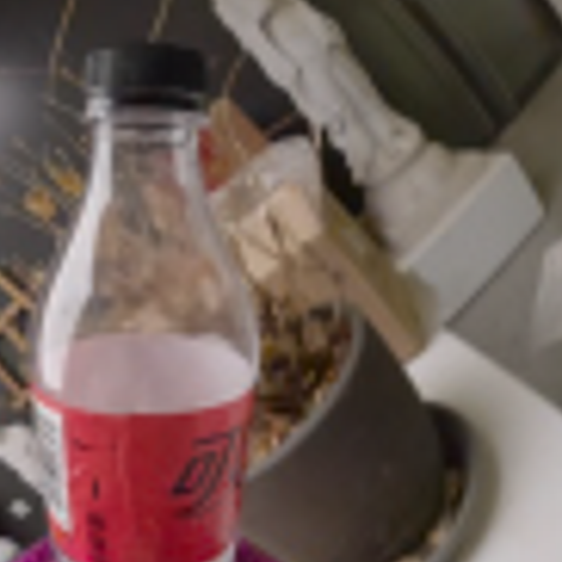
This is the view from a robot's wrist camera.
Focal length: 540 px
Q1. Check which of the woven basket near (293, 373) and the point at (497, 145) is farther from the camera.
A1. the point at (497, 145)

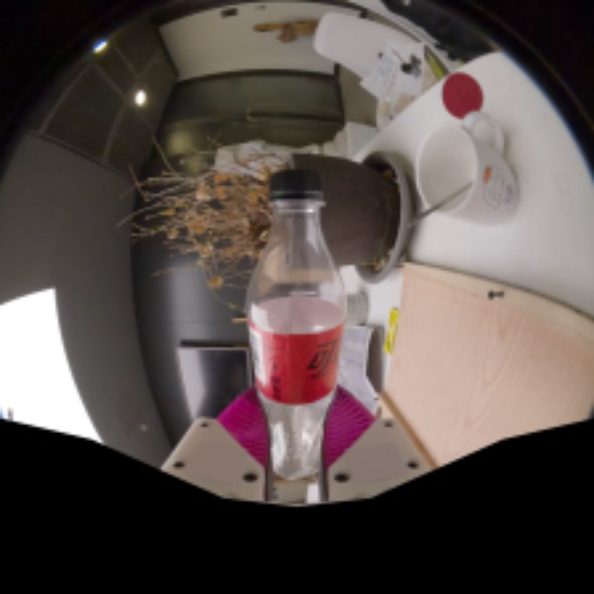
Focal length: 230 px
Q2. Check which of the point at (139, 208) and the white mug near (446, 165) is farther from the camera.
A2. the point at (139, 208)

